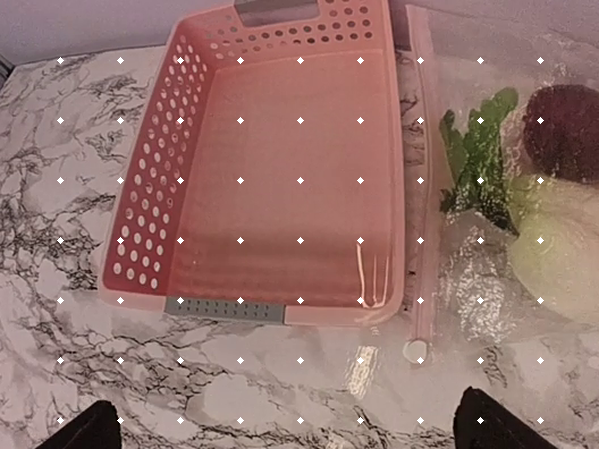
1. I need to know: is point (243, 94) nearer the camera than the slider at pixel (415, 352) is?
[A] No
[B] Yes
[A]
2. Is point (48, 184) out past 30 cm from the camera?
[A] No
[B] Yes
[B]
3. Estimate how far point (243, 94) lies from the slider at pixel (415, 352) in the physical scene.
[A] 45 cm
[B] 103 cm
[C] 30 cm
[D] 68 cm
[C]
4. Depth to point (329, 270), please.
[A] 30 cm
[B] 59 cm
[A]
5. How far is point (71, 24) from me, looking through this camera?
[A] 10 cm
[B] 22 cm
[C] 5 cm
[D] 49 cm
[D]
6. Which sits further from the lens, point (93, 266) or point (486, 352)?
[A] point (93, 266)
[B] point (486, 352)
[A]
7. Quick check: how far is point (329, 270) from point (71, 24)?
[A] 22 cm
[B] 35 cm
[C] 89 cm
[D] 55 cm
[D]
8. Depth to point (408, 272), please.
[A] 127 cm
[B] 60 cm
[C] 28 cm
[C]
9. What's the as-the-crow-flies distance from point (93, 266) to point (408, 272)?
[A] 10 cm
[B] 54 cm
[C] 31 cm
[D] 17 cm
[C]
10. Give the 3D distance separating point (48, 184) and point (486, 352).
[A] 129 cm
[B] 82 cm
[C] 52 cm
[C]
